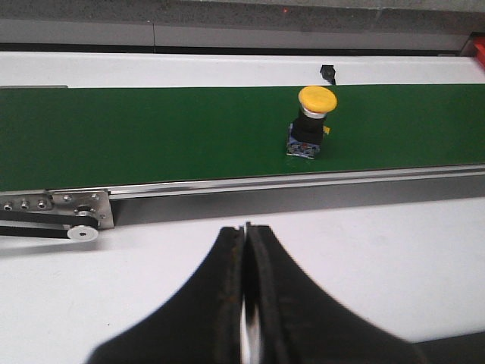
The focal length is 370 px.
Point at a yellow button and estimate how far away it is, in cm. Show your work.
Location: (317, 98)
Edges: (298, 99), (336, 99)
Apparent size = 336 − 298 = 38 px
True size ≈ 3.8 cm
Distance = focal length × true size / apparent size = 370 × 3.8 / 38 = 37.0 cm
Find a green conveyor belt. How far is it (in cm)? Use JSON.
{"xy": [68, 138], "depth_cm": 38.8}
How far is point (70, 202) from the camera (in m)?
0.36
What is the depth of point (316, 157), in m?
0.41
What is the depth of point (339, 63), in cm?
66.5
